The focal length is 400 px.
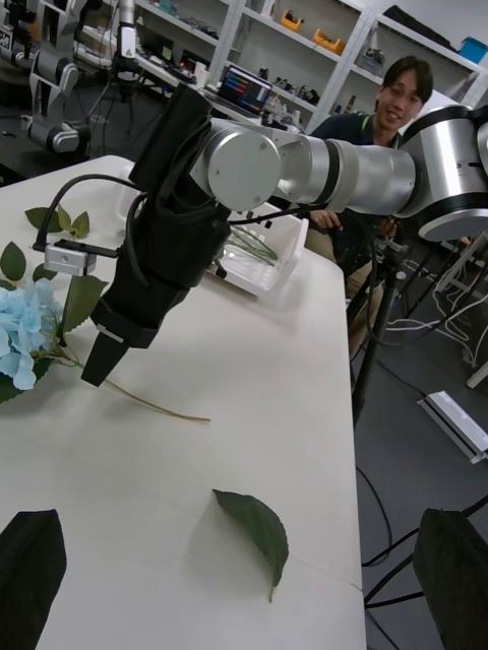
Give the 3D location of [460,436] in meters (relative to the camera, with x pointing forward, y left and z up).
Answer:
(2.216, -1.222, -0.623)

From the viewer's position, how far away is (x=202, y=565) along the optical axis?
0.365m

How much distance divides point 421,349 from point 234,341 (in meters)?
2.685

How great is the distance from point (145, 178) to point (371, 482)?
5.606 feet

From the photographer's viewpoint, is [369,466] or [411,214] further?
[369,466]

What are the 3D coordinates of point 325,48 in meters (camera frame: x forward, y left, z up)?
(4.949, -1.053, 3.487)

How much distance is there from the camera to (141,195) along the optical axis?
0.371m

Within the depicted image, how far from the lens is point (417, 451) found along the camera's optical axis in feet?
6.600

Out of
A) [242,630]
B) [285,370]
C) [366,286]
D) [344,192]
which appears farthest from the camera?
[366,286]

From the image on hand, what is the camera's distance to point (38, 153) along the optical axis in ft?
7.361

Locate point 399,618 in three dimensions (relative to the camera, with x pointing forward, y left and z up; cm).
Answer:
(128.5, -51.2, -95.7)

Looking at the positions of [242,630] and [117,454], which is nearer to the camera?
[242,630]

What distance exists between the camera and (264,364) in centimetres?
64.4

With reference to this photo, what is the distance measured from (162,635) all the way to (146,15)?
6.663 meters

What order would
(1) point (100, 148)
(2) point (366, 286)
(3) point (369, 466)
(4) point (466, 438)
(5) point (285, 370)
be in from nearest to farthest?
1. (5) point (285, 370)
2. (2) point (366, 286)
3. (3) point (369, 466)
4. (4) point (466, 438)
5. (1) point (100, 148)

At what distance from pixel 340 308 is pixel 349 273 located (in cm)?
34.0

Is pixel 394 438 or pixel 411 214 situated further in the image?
pixel 394 438

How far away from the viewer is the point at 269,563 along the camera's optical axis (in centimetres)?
38.9

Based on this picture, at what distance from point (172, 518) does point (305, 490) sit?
17.3 centimetres

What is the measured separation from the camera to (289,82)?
536.4 cm

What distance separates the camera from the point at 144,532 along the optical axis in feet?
1.204

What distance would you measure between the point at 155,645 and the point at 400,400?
2240mm

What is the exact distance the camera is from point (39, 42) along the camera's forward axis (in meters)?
2.088
